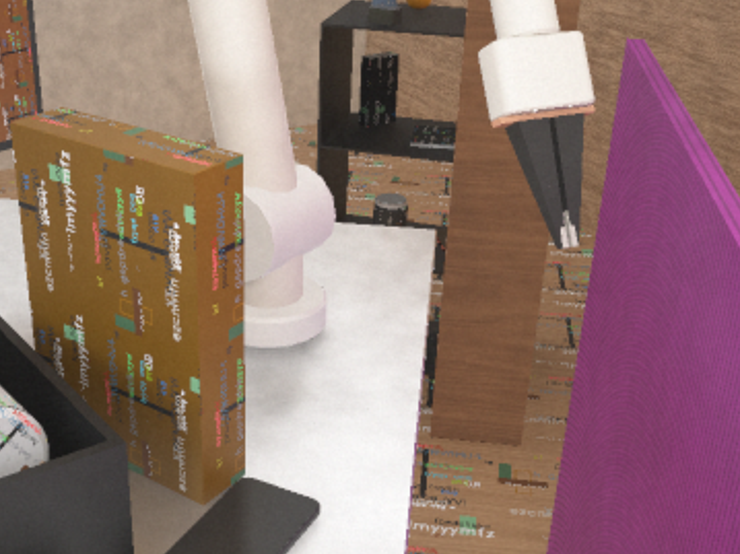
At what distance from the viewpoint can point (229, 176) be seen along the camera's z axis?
773mm

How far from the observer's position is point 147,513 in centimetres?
84.5

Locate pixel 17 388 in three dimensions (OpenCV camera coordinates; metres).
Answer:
(-0.291, 0.092, 0.864)

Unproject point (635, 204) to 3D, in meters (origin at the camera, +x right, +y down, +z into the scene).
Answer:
(0.275, -0.074, 1.141)

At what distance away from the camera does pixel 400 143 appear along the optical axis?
8.814ft

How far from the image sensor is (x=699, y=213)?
0.86m

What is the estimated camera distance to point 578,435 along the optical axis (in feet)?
4.62

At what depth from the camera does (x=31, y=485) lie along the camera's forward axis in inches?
27.08

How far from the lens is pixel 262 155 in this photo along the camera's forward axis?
105.0 centimetres

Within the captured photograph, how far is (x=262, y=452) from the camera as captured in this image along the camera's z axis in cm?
93.3

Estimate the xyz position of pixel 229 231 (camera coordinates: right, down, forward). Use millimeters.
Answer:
(-104, -34, 790)

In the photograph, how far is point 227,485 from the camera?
88.0cm
